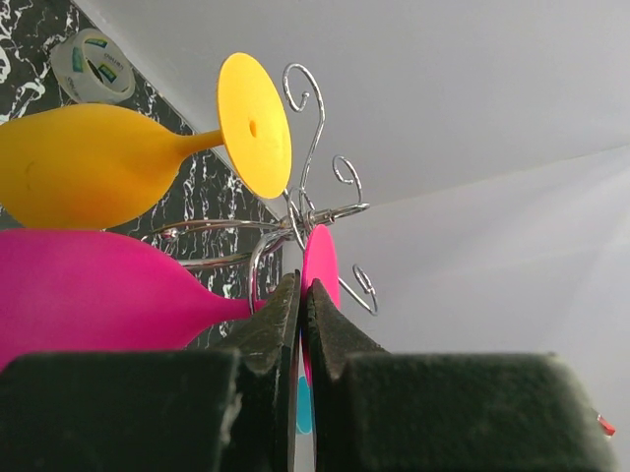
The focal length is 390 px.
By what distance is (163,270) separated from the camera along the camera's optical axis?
17.9 centimetres

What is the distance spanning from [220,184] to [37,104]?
0.39m

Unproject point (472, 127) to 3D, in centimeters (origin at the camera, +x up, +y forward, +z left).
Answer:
(24.0, 82.5, -35.5)

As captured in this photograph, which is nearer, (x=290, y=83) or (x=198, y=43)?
(x=198, y=43)

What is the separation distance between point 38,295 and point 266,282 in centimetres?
75.4

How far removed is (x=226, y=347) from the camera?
3.21 inches

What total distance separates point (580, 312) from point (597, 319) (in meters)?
0.03

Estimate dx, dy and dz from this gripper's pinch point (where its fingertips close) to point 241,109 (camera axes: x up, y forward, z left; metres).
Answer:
(0.082, 0.038, 0.030)

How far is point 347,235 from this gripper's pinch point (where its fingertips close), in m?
0.91

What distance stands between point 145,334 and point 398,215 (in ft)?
2.98

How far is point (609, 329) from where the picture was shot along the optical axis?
0.69 m

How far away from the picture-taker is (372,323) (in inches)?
35.18

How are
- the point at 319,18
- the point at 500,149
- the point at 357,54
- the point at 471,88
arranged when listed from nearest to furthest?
the point at 319,18
the point at 357,54
the point at 471,88
the point at 500,149

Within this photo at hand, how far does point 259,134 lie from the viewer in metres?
0.21

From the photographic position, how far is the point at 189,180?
71.6 centimetres

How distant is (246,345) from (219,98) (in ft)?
0.40

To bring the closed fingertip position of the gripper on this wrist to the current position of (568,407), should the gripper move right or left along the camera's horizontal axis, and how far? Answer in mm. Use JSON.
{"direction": "right", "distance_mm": 23}

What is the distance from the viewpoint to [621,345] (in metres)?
0.67

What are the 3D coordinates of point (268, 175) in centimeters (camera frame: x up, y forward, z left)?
(3.4, 20.6, 2.1)

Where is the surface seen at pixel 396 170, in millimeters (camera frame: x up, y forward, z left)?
(166, 941, -215)

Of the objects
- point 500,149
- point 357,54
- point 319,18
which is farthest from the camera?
point 500,149

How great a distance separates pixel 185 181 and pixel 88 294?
569 millimetres

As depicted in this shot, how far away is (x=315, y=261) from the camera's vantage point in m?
0.15

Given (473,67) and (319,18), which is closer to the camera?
(319,18)

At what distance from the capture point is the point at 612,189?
2.674ft

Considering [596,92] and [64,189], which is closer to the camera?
[64,189]

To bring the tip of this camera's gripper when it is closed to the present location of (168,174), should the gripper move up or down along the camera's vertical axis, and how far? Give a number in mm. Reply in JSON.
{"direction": "up", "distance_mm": 58}
